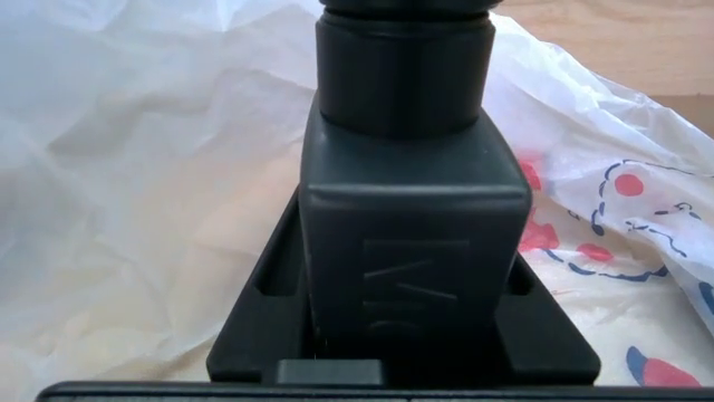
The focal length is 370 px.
Depth ordering question: pixel (x=661, y=99) in front of pixel (x=94, y=158) relative to the camera? Answer: no
need distance pixel (x=170, y=125) to pixel (x=211, y=312) Answer: about 7.6 centimeters
Is the gap between the camera and pixel (x=170, y=125) smaller than 9 centimeters? Answer: no
Depth to pixel (x=181, y=213), please. Answer: about 14.8 centimeters
How do pixel (x=674, y=104) and pixel (x=211, y=312) compare, which is closer to the camera? Answer: pixel (x=211, y=312)
